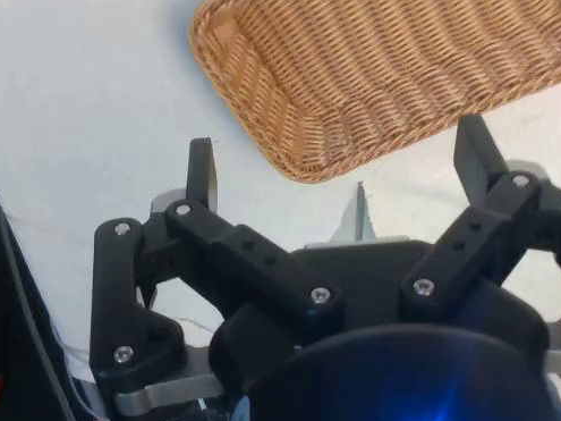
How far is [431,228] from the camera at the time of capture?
747 millimetres

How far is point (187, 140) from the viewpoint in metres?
0.66

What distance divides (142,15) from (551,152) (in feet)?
1.31

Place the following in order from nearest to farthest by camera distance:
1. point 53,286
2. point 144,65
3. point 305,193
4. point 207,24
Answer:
point 207,24 < point 144,65 < point 305,193 < point 53,286

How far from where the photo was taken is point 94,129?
0.65m

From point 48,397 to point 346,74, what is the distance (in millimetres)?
782

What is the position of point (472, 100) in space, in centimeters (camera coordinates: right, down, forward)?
(15.4, -8.8, 57.1)

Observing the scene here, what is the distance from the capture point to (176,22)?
57.7 centimetres

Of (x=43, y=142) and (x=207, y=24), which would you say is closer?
(x=207, y=24)

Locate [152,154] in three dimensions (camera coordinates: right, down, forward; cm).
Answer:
(-12.6, -5.5, 67.4)

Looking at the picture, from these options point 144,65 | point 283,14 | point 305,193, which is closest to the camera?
point 283,14

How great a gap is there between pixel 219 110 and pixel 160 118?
0.06 metres

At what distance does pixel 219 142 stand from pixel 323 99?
0.371ft

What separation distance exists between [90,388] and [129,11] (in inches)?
23.59

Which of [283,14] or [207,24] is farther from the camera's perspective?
[283,14]

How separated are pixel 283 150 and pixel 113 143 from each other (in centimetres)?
17.7

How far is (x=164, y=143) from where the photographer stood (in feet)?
2.18

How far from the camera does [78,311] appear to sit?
0.84m

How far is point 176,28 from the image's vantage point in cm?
58.1

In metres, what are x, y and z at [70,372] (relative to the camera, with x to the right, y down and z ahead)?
(-0.292, 0.226, 0.944)

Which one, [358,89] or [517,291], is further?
[517,291]

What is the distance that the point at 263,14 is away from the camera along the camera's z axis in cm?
56.0

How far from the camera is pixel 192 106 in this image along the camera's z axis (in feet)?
2.08
